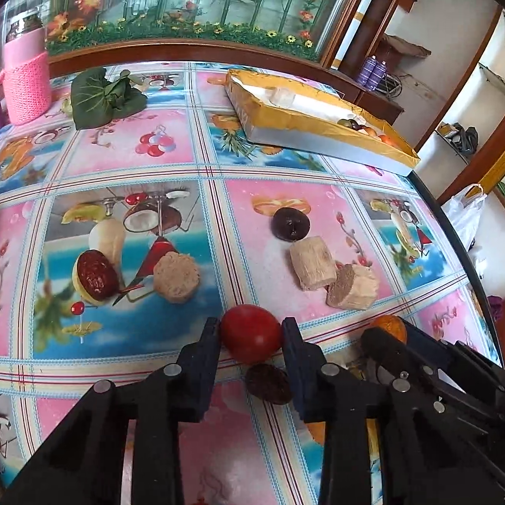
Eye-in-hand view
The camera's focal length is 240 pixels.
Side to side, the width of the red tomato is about 28 millimeters.
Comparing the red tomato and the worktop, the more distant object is the worktop.
